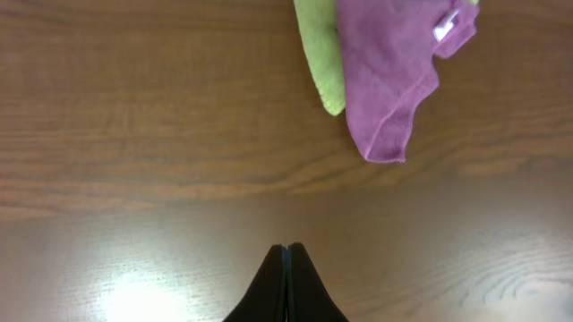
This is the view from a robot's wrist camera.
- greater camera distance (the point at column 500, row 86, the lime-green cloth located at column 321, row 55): the point at column 500, row 86
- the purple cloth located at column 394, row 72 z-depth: 31 cm
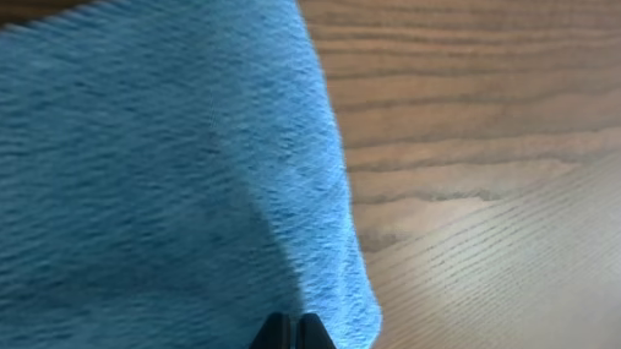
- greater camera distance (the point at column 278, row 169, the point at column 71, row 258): the point at column 278, row 169
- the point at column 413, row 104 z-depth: 18 cm
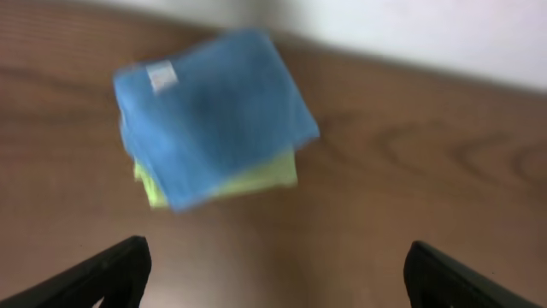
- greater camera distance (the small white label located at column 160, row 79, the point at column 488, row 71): the point at column 488, row 71
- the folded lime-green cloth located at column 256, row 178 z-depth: 27 cm
